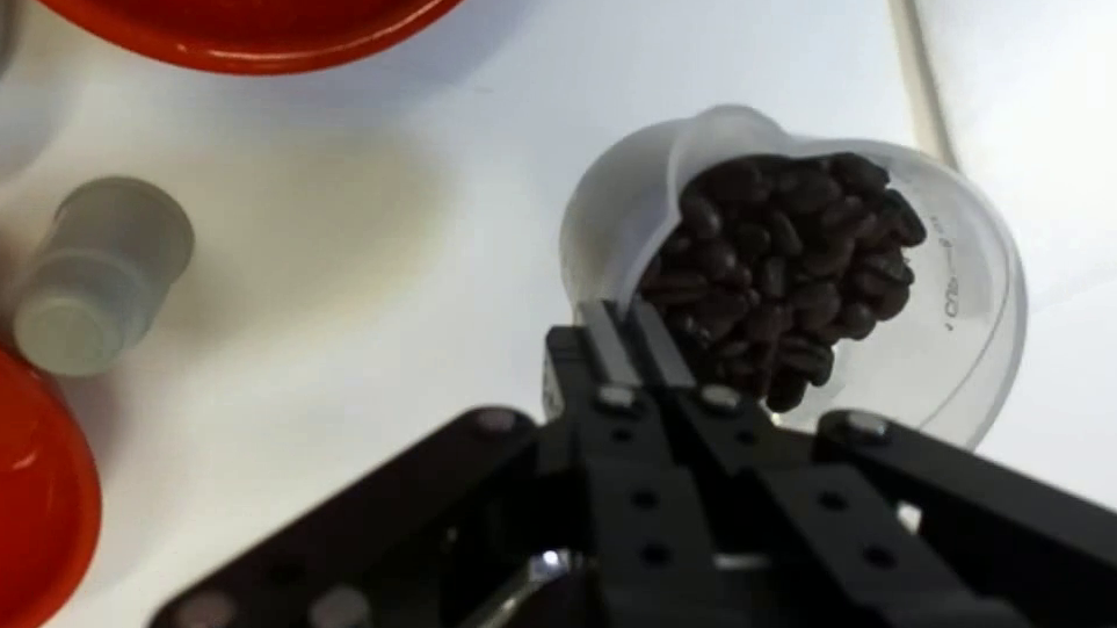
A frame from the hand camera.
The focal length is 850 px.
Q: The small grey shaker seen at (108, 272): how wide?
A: Around 3.9cm across.
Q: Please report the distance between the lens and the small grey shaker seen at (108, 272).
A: Depth: 23.5cm.
